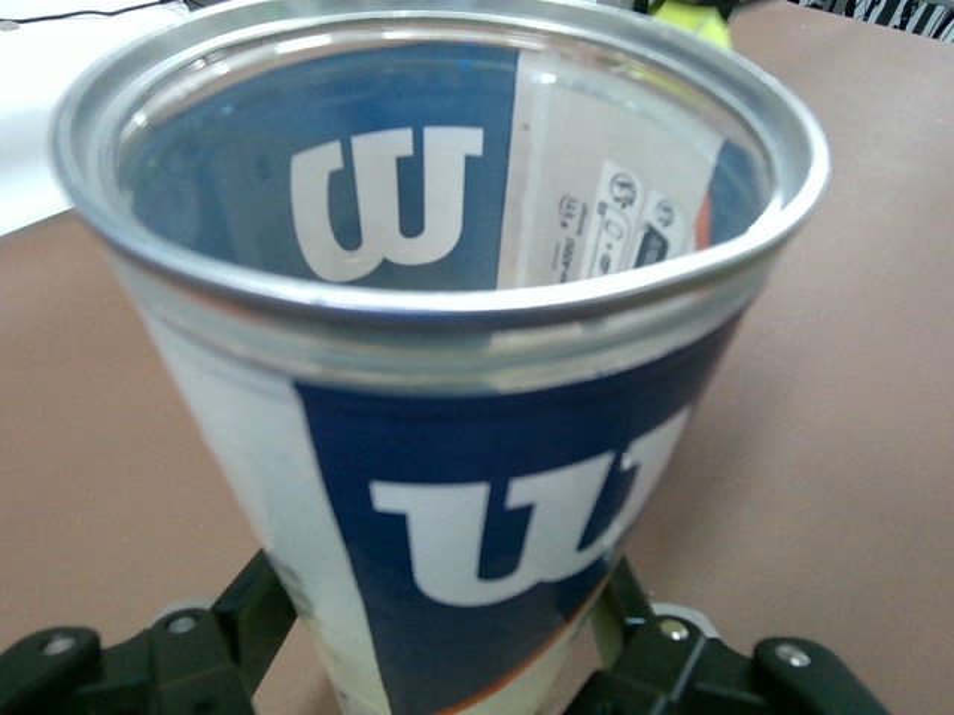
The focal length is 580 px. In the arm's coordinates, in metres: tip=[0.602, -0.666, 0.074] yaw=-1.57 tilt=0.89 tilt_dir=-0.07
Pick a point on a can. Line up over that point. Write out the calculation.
Can: pixel (441, 249)
Going straight down, the gripper lands at: (441, 668)
Offset right in the image: about -0.004 m
Offset up in the image: about 0.056 m
Image right, in the arm's axes = (cos(yaw), sin(yaw)) = (cos(-1.57), sin(-1.57)) = (0.001, -1.000)
Image up, in the arm's axes = (-sin(yaw), cos(yaw)) = (1.000, 0.001)
Move = offset right * image right + offset up * image up = -0.004 * (0.001, -1.000) + 0.056 * (1.000, 0.001) = (0.056, 0.004) m
Goal = tip + move = (0.602, -0.666) + (0.056, 0.004) = (0.658, -0.662) m
Length of the move = sqrt(0.056^2 + 0.004^2) = 0.056 m
Lined up before the move (within 0.02 m)? 0.056 >= 0.02, so no
